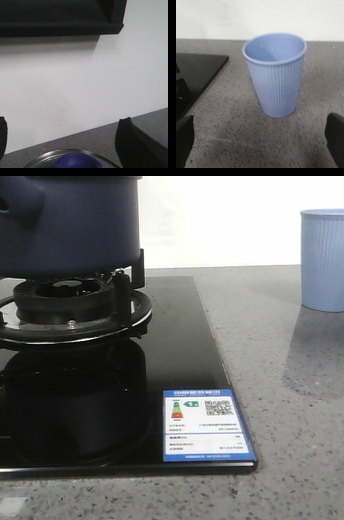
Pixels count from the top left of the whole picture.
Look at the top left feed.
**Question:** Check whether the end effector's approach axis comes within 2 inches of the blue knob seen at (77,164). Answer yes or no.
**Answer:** no

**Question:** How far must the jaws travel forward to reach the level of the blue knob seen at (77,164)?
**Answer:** 0.061 metres

